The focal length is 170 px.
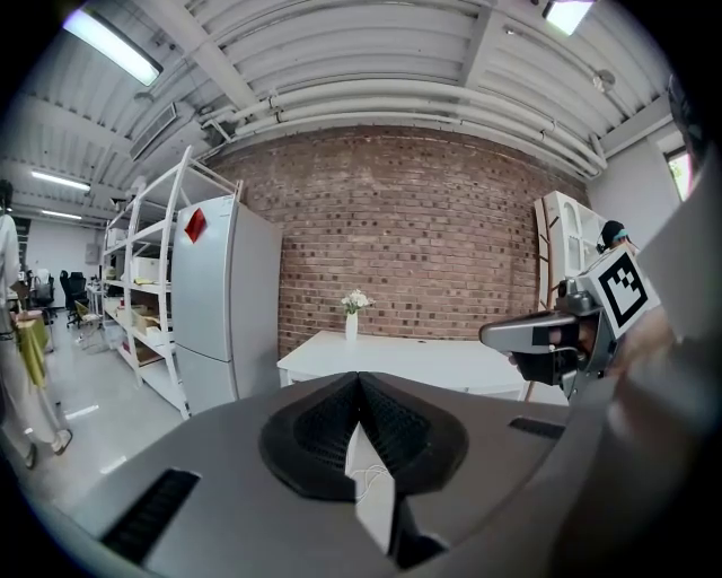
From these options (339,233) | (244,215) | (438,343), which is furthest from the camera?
(339,233)

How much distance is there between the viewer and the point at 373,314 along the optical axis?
1.229 metres

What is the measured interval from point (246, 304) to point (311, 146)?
1.451m

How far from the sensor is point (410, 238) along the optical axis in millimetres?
1188

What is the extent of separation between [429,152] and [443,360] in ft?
5.177

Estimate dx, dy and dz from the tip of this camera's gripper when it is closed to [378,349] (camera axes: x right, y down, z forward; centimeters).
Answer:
(10.3, 30.0, 86.8)

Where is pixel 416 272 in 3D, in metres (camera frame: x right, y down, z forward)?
(0.412, -0.125, 1.190)

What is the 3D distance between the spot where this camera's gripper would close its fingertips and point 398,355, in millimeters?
876

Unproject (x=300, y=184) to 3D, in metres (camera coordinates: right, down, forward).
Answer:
(-0.496, -0.888, 1.261)

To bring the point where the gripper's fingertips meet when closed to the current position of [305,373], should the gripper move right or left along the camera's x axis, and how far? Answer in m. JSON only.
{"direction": "left", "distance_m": 0.235}

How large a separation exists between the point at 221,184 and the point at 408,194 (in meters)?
1.596

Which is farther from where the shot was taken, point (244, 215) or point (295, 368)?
point (244, 215)

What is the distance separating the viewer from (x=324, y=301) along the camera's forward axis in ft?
4.152

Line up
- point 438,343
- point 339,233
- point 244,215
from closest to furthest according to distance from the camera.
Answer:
point 244,215 < point 438,343 < point 339,233

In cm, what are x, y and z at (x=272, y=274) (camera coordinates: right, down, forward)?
(-62.1, -10.8, 113.6)

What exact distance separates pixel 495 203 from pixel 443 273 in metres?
0.795

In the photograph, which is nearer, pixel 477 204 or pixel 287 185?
pixel 477 204

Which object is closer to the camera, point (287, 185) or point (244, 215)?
point (244, 215)

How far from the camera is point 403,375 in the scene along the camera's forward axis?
0.685 metres

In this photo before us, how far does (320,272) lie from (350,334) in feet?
1.684

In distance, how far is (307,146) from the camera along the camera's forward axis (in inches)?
49.21

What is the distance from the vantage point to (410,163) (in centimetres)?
116.8

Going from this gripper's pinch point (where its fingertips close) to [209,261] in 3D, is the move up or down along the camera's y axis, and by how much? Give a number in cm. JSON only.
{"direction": "up", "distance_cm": 19.8}

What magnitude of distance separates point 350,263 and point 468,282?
0.901 metres

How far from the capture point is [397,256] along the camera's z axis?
47.26 inches

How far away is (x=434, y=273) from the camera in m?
1.177

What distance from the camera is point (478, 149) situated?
3.626 feet
